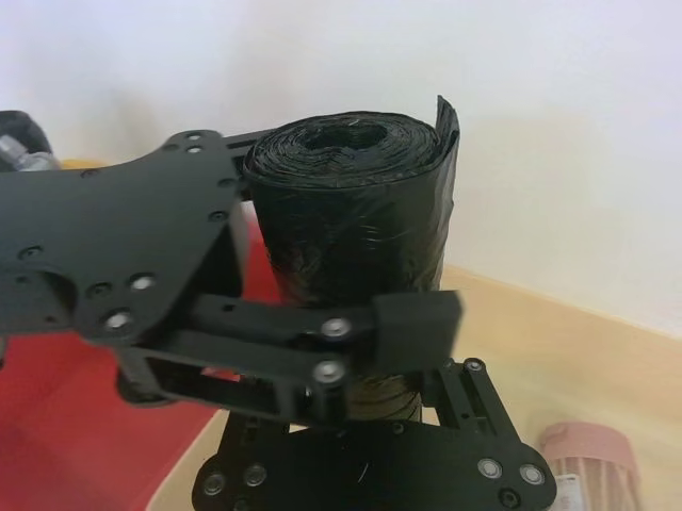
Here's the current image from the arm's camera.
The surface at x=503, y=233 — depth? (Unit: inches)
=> 10.4 inches
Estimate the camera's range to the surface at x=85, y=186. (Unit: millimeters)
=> 115 millimeters
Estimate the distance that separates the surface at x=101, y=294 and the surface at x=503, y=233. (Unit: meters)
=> 0.236 meters
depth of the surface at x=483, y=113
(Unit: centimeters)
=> 22.5 centimeters
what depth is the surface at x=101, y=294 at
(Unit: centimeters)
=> 8.5 centimeters
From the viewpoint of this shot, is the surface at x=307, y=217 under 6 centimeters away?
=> no
